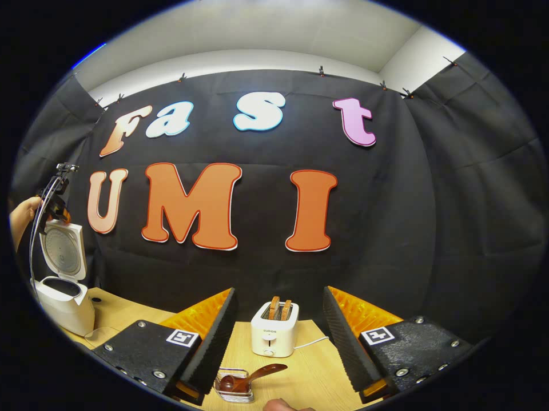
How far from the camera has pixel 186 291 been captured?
0.550 metres

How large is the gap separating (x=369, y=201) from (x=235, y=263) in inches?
21.24

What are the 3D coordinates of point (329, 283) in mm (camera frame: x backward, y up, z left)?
(-600, -332, -205)

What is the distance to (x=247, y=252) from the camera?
1.871 feet

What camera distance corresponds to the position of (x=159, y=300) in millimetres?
533

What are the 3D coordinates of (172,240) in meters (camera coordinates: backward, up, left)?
(-0.545, -0.134, 0.348)

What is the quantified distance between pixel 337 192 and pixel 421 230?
40.7 cm

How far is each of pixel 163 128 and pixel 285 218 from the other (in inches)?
25.58

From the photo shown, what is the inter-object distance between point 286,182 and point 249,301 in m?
0.499

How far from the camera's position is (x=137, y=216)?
534 mm

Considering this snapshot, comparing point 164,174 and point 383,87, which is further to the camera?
point 383,87

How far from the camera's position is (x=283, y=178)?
23.32 inches

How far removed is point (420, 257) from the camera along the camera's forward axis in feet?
1.754

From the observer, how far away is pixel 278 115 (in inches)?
24.74

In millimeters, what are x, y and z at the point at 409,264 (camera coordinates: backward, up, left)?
(-534, -260, -526)

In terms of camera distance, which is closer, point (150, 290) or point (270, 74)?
point (150, 290)

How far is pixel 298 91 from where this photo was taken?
65.6 centimetres

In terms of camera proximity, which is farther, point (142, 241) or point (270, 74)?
point (270, 74)

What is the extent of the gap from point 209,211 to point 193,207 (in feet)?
0.196

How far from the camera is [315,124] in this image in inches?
24.82

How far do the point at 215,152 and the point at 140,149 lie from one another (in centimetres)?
34.9
